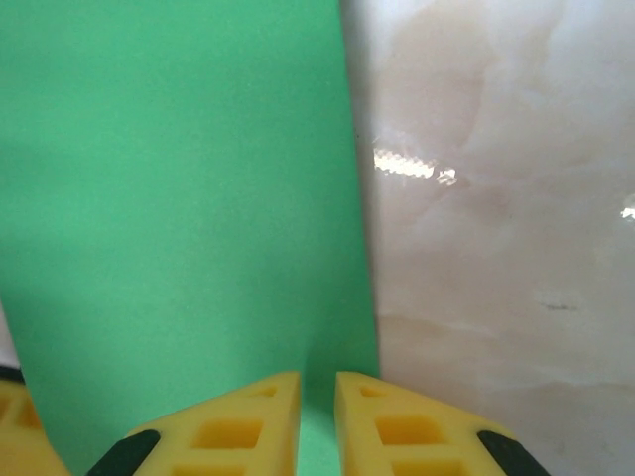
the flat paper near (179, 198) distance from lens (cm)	8.9
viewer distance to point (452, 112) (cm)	7.3
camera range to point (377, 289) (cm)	8.5
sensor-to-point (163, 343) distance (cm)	9.8
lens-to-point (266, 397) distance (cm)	7.6
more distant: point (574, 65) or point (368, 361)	point (368, 361)
